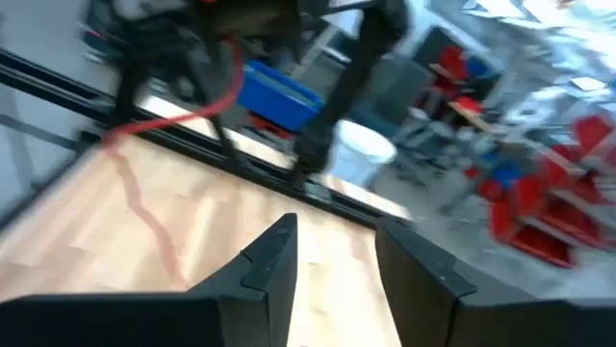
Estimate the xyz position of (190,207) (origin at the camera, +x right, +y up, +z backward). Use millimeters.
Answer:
(-194, -53, -506)

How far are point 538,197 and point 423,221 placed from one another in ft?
3.129

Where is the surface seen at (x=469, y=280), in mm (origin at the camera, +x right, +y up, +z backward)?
(33, -22, -63)

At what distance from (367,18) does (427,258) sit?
20.32 inches

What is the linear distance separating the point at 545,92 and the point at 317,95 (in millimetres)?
2218

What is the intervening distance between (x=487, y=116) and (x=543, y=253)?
1.749m

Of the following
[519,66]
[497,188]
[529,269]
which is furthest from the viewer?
[519,66]

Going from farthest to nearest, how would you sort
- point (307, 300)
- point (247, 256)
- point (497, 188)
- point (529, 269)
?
point (529, 269) → point (497, 188) → point (307, 300) → point (247, 256)

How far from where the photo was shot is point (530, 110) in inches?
116.15

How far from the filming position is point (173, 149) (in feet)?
1.971

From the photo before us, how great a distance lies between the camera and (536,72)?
405.1 centimetres

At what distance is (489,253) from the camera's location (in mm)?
2951

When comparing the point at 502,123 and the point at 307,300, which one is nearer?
the point at 307,300

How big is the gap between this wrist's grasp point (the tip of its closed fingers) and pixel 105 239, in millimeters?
392

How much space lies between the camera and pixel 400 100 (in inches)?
115.52

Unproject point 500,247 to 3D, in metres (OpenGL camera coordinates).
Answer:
(1.760, -0.662, -2.841)

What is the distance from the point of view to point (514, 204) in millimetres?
2798

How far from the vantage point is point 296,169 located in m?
0.673

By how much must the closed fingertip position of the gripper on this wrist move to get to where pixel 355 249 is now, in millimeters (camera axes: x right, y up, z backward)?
(87, -137, -548)

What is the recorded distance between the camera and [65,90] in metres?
0.559

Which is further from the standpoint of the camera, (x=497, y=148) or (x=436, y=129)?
(x=436, y=129)

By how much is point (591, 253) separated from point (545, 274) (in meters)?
0.443

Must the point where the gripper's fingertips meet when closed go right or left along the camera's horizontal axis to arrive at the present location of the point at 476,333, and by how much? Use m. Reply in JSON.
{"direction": "right", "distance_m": 0.018}

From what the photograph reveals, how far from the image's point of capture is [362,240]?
2.288 ft

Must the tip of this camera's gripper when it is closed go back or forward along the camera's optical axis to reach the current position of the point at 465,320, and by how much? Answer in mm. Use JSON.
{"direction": "back", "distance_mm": 53}

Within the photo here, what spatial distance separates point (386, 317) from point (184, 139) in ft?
1.674

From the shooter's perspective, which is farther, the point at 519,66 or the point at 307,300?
the point at 519,66
